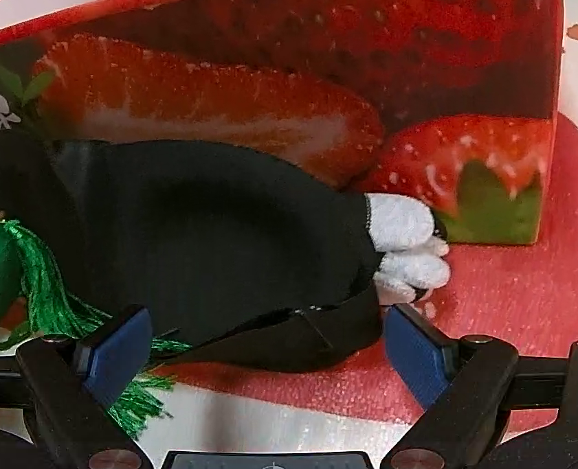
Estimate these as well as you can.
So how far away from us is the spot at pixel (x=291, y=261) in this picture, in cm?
17 cm
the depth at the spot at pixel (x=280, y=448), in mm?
174 mm
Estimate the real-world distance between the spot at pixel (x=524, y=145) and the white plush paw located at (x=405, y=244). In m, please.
0.05 m
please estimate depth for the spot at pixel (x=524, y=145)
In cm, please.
16 cm
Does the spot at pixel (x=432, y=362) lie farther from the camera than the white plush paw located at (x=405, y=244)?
no
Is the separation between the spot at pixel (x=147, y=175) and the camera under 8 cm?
no
